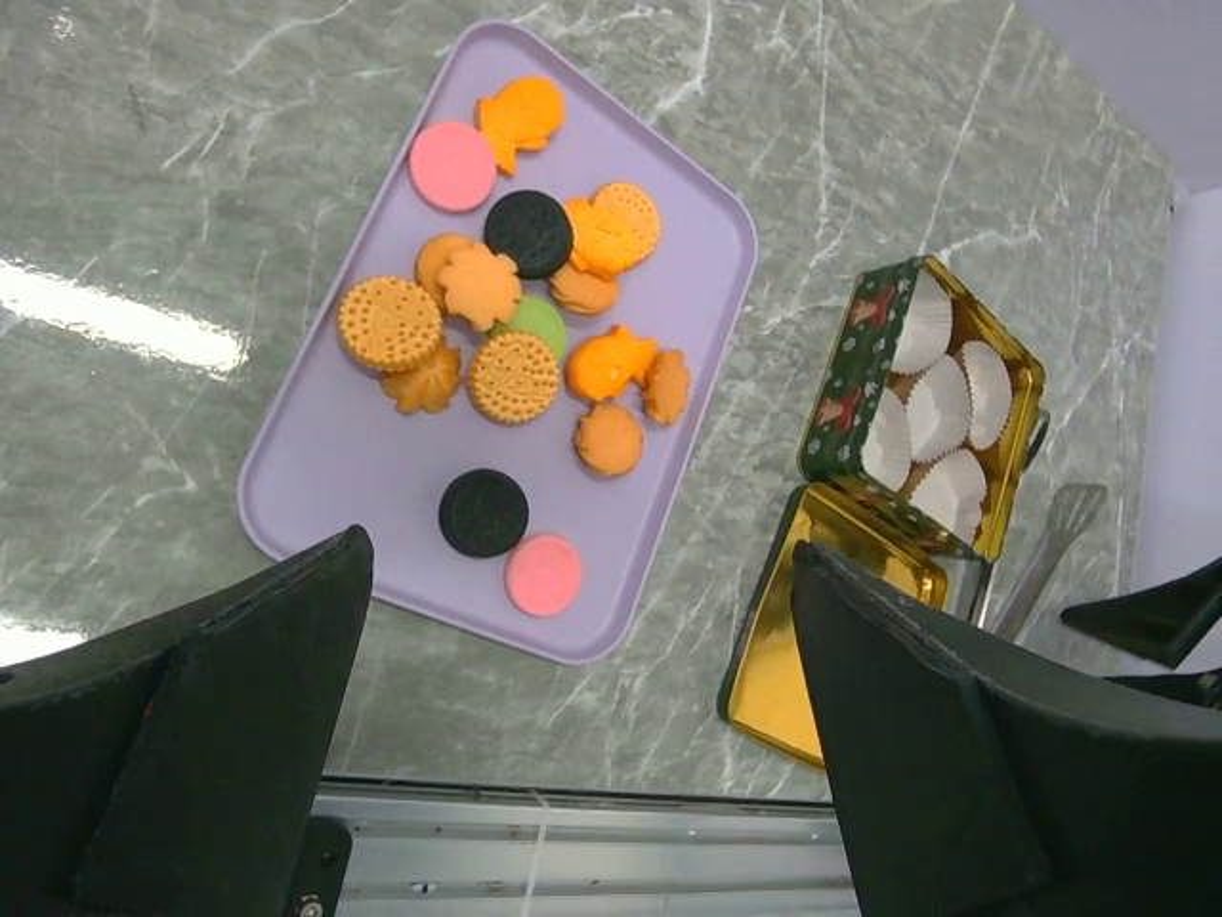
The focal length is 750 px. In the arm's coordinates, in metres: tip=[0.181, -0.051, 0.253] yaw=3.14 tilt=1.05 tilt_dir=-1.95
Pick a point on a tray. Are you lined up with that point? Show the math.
Tray: pixel (308, 469)
Where the gripper would land if lowered straight down: (326, 522)
Error right in the image: about -0.009 m
Error up in the image: about 0.025 m
Image right, in the arm's axes = (cos(yaw), sin(yaw)) = (cos(3.14), sin(3.14)) = (-1.000, 0.002)
Image up, in the arm's axes = (-sin(yaw), cos(yaw)) = (-0.002, -1.000)
Move = error right * image right + error up * image up = -0.009 * (-1.000, 0.002) + 0.025 * (-0.002, -1.000) = (0.009, -0.025) m
Goal = tip + move = (0.181, -0.051) + (0.009, -0.025) = (0.190, -0.076) m
Distance to move = sqrt(0.009^2 + (-0.025)^2) = 0.027 m
Lined up (within 0.02 m)? 0.027 >= 0.02, so no
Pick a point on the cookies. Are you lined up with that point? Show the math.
Cookies: pixel (392, 321)
Where the gripper would land if lowered straight down: (326, 522)
Error right in the image: about 0.023 m
Error up in the image: about 0.095 m
Image right, in the arm's axes = (cos(yaw), sin(yaw)) = (cos(3.14), sin(3.14)) = (-1.000, 0.002)
Image up, in the arm's axes = (-sin(yaw), cos(yaw)) = (-0.002, -1.000)
Move = error right * image right + error up * image up = 0.023 * (-1.000, 0.002) + 0.095 * (-0.002, -1.000) = (-0.023, -0.095) m
Goal = tip + move = (0.181, -0.051) + (-0.023, -0.095) = (0.158, -0.146) m
Distance to move = sqrt((-0.023)^2 + (-0.095)^2) = 0.098 m
Lined up (within 0.02 m)? 0.098 >= 0.02, so no
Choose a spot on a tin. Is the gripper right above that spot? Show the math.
Tin: pixel (841, 383)
Where the gripper would land if lowered straight down: (326, 522)
Error right in the image: about 0.330 m
Error up in the image: about 0.096 m
Image right, in the arm's axes = (cos(yaw), sin(yaw)) = (cos(3.14), sin(3.14)) = (-1.000, 0.002)
Image up, in the arm's axes = (-sin(yaw), cos(yaw)) = (-0.002, -1.000)
Move = error right * image right + error up * image up = 0.330 * (-1.000, 0.002) + 0.096 * (-0.002, -1.000) = (-0.330, -0.095) m
Goal = tip + move = (0.181, -0.051) + (-0.330, -0.095) = (-0.149, -0.146) m
Distance to move = sqrt((-0.330)^2 + (-0.095)^2) = 0.343 m
Lined up (within 0.02 m)? 0.343 >= 0.02, so no
